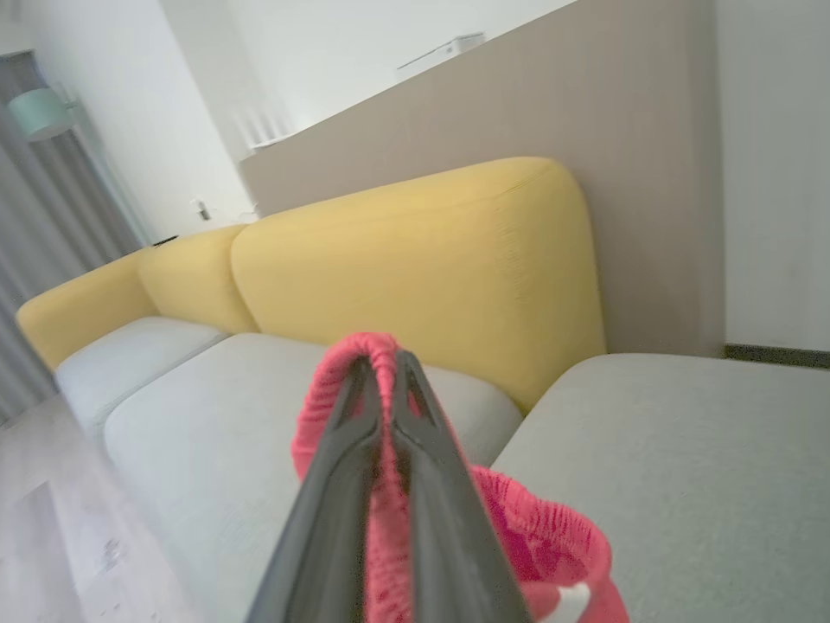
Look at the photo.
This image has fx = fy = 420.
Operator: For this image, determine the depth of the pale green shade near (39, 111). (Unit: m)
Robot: about 2.276 m
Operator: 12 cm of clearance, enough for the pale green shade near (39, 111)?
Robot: nope
